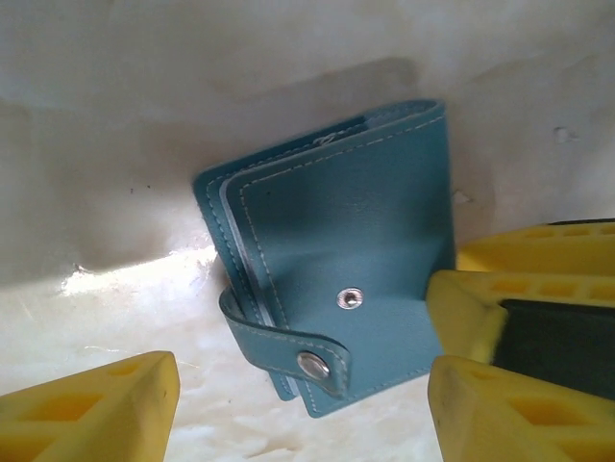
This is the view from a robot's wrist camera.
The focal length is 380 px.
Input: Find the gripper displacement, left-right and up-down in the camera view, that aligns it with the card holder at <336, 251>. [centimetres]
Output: 1.0 centimeters right / 1.7 centimeters up
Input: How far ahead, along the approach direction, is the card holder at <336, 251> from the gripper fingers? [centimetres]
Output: about 3.1 centimeters
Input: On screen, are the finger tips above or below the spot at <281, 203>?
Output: below
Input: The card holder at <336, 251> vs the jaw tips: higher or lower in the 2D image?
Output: higher
